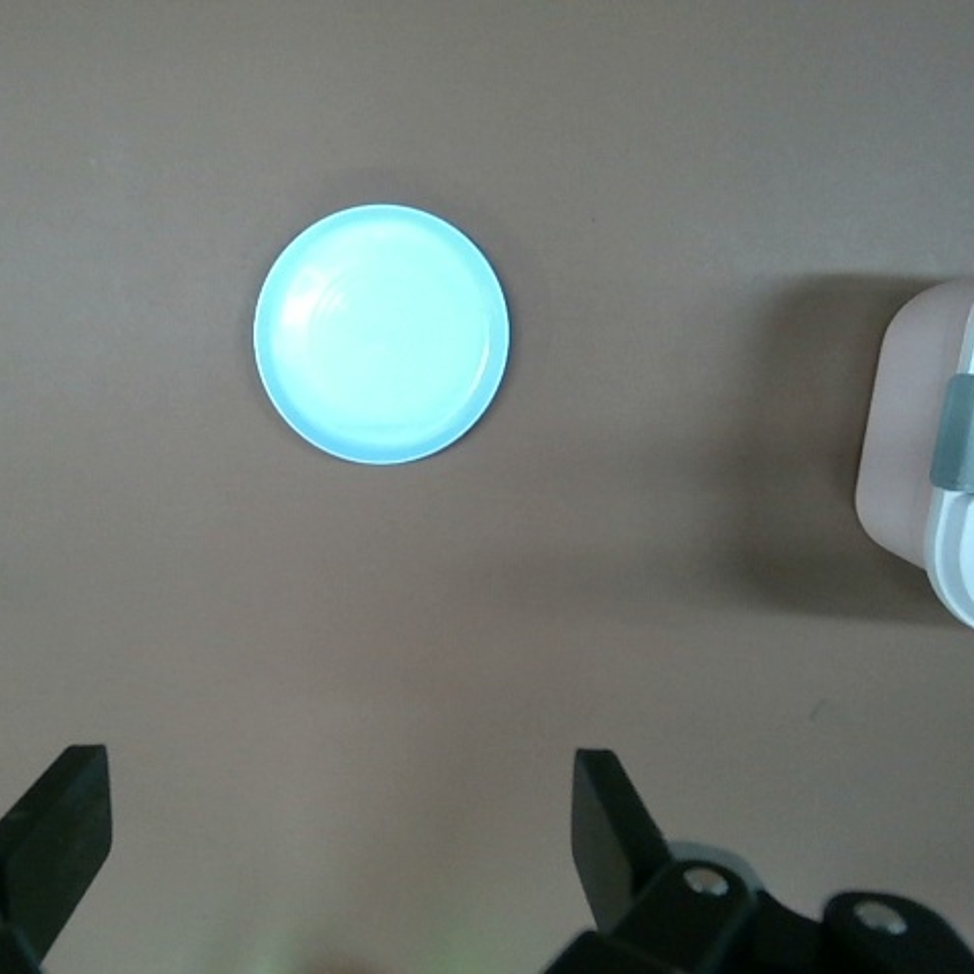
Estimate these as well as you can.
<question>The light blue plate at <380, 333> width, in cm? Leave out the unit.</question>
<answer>18.5</answer>
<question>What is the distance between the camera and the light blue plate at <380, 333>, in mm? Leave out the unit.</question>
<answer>580</answer>
